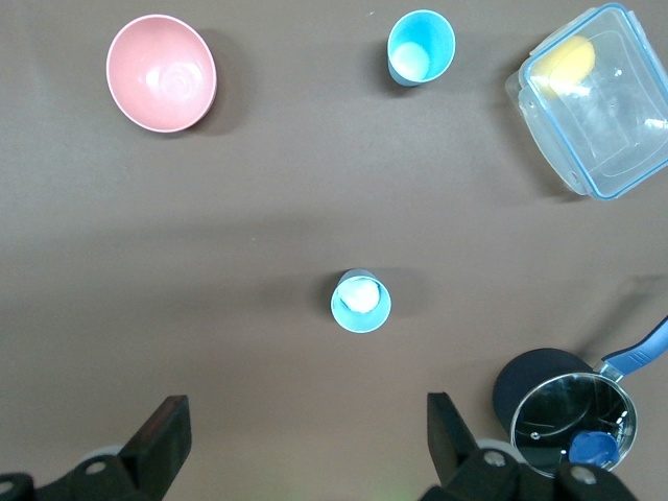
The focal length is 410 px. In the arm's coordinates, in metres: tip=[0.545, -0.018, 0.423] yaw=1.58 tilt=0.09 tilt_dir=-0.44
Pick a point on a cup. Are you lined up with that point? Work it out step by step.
Cup: pixel (358, 282)
Spot straight below the gripper: (337, 235)
Gap right in the picture: about 0.029 m
Gap up in the picture: about -0.062 m
Picture right, in the arm's axes = (cos(yaw), sin(yaw)) = (cos(1.58), sin(1.58)) = (-0.009, 1.000)
Picture up, in the arm's axes = (-sin(yaw), cos(yaw)) = (-1.000, -0.009)
Move = gap right * picture right + gap up * picture up = 0.029 * (-0.009, 1.000) + (-0.062) * (-1.000, -0.009) = (0.062, 0.030) m
Target = tip + move = (0.545, -0.018) + (0.062, 0.030) = (0.607, 0.012) m
Distance to move = sqrt(0.062^2 + 0.030^2) = 0.069 m
Lined up (within 0.02 m)? 0.069 >= 0.02, so no
